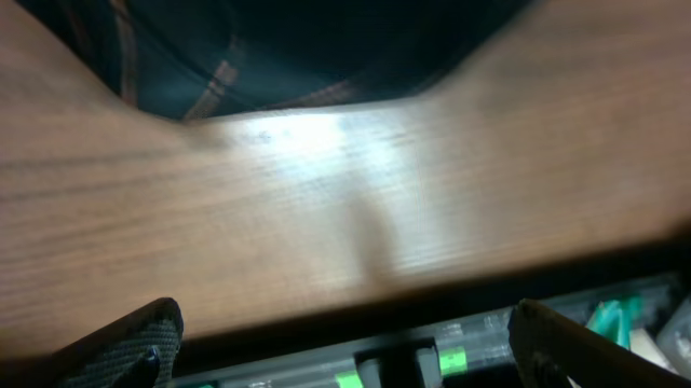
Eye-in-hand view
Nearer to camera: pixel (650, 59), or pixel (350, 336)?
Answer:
Pixel (650, 59) is in front.
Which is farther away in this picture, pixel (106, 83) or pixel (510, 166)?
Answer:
Pixel (510, 166), by depth.
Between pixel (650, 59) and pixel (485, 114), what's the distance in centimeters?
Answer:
roughly 5.5 cm
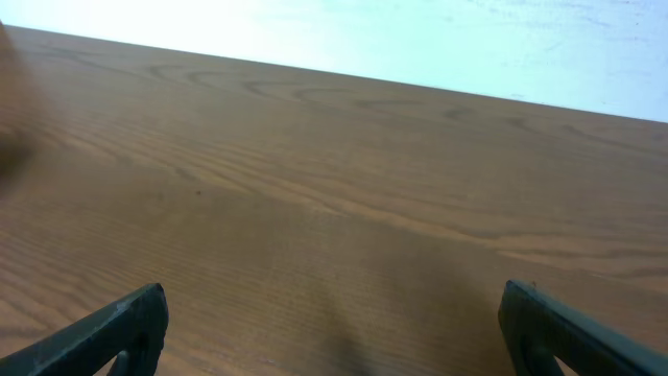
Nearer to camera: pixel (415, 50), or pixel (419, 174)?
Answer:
Pixel (419, 174) is in front.
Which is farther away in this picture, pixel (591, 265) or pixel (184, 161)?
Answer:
Pixel (184, 161), by depth.
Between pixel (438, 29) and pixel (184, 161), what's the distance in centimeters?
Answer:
roughly 42.4 cm
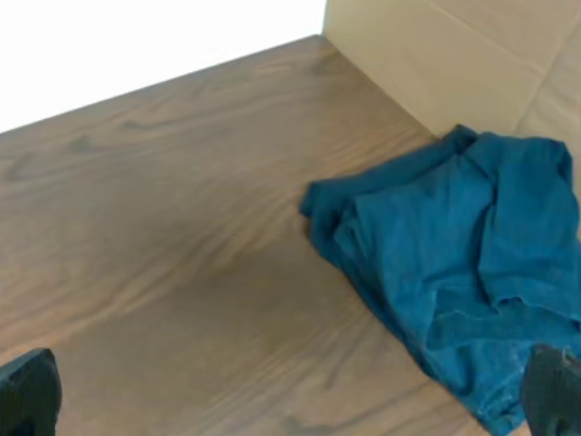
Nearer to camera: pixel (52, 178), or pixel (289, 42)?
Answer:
Pixel (52, 178) is in front.
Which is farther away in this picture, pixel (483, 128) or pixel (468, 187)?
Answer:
Pixel (483, 128), by depth.
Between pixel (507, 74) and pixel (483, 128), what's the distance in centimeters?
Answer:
roughly 8.1 cm
